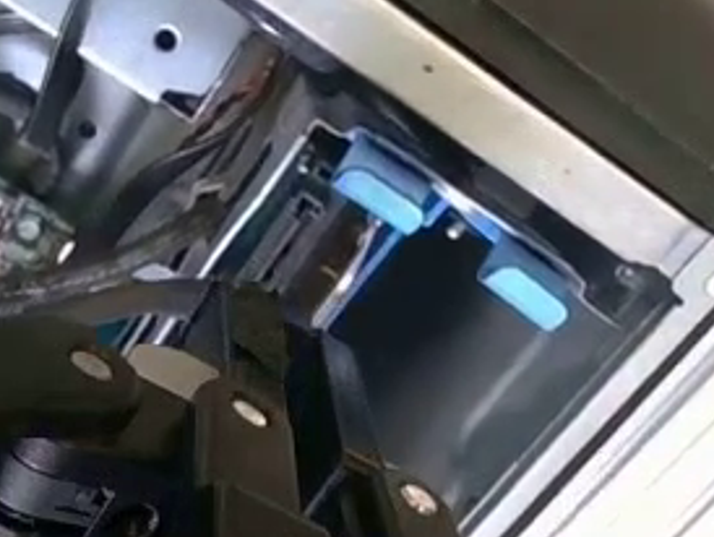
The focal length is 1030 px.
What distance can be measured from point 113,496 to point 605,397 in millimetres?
109

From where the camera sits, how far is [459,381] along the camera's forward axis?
0.801 feet

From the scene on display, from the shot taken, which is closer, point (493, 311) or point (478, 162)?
point (478, 162)

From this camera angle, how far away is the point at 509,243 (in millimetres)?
189

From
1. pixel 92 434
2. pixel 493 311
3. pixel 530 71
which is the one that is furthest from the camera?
pixel 493 311

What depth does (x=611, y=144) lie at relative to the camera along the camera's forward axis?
168 mm

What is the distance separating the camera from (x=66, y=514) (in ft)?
0.331

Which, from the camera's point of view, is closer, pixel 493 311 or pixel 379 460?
pixel 379 460

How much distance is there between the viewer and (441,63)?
0.529ft

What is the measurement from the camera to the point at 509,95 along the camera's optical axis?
0.164 meters

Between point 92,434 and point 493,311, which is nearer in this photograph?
point 92,434

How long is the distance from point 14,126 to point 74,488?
0.231m

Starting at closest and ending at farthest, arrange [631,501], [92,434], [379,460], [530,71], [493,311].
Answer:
1. [92,434]
2. [379,460]
3. [530,71]
4. [493,311]
5. [631,501]

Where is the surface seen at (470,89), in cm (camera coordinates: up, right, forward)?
(2.6, 1.7, 16.3)

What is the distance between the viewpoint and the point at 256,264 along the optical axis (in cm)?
19.2

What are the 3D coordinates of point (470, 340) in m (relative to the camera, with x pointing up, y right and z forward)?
(-0.018, 0.027, 0.253)

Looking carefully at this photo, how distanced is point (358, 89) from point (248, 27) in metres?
0.050

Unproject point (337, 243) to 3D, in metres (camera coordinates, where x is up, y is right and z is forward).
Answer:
(0.004, -0.004, 0.189)

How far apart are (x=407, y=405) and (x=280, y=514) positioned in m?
0.165

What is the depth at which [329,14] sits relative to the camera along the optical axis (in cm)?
15.7

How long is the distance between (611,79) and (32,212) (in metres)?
0.204

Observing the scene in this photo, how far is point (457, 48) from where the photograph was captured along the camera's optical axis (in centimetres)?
16.2

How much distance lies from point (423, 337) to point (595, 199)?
0.352 feet
